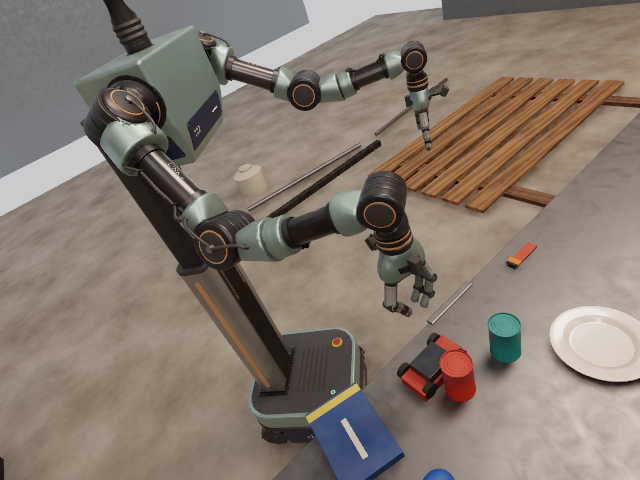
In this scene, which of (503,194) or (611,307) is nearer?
(611,307)

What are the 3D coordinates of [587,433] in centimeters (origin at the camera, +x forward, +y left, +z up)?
(69.1, -46.5, -33.6)

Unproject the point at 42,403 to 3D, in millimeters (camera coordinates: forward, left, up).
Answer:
(2392, 1668, -983)

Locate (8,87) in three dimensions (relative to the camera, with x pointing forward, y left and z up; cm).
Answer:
(679.8, 532.0, 260.4)

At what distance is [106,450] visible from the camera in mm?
1994

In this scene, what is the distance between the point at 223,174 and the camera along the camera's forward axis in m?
4.209

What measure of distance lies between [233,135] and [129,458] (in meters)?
3.953

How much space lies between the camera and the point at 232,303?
1.350m

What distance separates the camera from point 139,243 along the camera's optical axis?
3.591 meters

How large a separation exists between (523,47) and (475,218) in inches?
118.59

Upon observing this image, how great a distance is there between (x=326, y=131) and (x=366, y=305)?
8.384 feet

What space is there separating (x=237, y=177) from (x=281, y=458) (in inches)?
96.43

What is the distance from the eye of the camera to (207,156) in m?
4.772

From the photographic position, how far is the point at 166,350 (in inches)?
95.12

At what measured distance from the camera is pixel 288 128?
4662 mm

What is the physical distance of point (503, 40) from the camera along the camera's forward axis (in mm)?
4720

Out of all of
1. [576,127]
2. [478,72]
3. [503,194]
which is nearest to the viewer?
[503,194]

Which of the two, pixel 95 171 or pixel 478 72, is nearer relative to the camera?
pixel 478 72

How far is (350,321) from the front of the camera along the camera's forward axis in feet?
7.057

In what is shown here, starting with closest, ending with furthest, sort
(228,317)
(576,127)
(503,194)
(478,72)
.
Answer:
(228,317) < (503,194) < (576,127) < (478,72)

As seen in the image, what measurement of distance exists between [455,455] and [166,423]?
5.652ft

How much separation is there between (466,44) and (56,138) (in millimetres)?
7215

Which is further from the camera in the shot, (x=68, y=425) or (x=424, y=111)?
(x=68, y=425)
